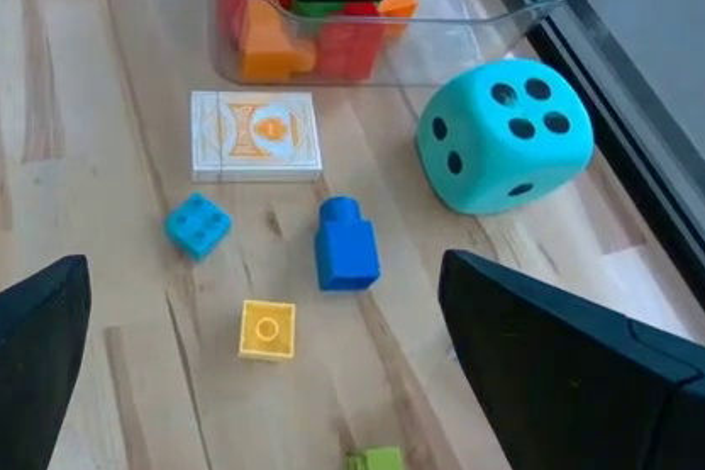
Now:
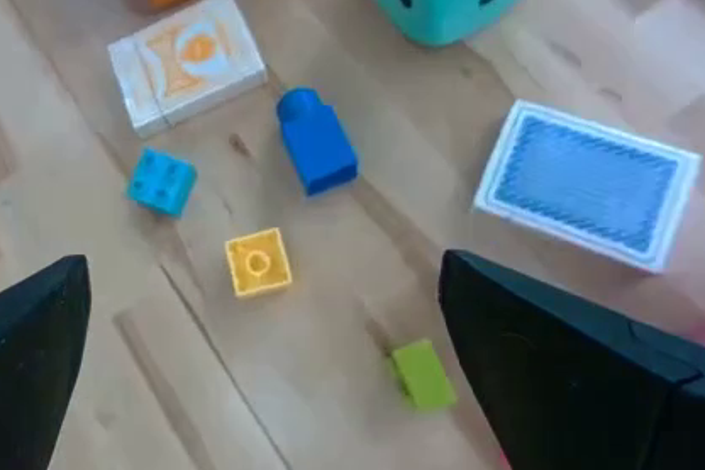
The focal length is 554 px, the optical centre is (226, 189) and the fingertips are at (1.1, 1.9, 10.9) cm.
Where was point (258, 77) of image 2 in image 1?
[312, 173]
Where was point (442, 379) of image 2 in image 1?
out of view
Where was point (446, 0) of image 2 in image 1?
[491, 180]
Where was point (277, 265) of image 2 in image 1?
[283, 337]
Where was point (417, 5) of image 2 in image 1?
[465, 174]
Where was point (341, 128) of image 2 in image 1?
[374, 243]
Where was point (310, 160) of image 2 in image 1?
[341, 259]
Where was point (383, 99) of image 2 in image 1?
[405, 236]
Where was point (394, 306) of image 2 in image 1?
[366, 412]
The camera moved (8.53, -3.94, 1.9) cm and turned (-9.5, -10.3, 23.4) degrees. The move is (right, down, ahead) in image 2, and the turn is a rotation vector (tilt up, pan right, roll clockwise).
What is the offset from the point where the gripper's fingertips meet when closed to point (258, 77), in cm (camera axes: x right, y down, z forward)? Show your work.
Same point in image 1: (312, 173)
Lens distortion: small
Corrected for the turn = (312, 173) rotated by (9.5, 10.3, -23.4) degrees = (385, 23)
Disparity in x = 385 − 258 = 127 px
Pixels from centre = 385 − 226 = 159 px
Depth = (focal length × move right − pixels from centre × move ahead) ÷ disparity = (554 × 8.53 − 159 × 1.9) ÷ 127 = (4725.62 − 302.1) ÷ 127 = 4423.52 ÷ 127 = 34.8 cm
Right of the camera = (x − centre x) × depth ÷ focal length = (258 − 226) × 34.8 ÷ 554 = 2.0 cm
Down from the camera = (y − centre y) × depth ÷ focal length = (77 − 189) × 34.8 ÷ 554 = -7.0 cm
From the fingertips = (right, down, depth) − fingertips = (2.0, -7.0, 34.8) − (1.1, 1.9, 10.9) = (0.9, -8.9, 23.9) cm
Between the fingers? no
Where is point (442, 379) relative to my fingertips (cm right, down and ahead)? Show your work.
Same point in image 1: out of view, so can't triangulate
Depth by eye ≈ 26.4 cm
Right of the camera ≈ 10.4 cm
Down from the camera ≈ 9.2 cm
From the fingertips = (right, down, depth) − fingertips = (10.4, 9.2, 26.4) − (1.1, 1.9, 10.9) = (9.3, 7.3, 15.5) cm
Between the fingers? no
